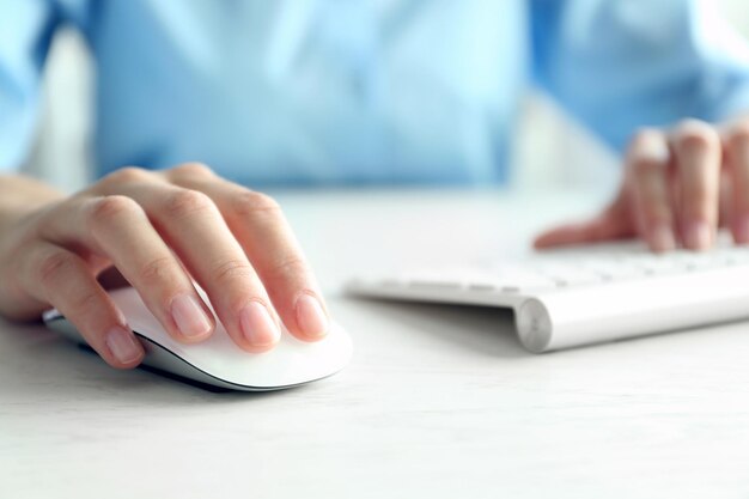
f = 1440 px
(1) How far is the white computer mouse near (224, 352) from where the picture was taken? Roughly is fine.
Solution: about 464 mm
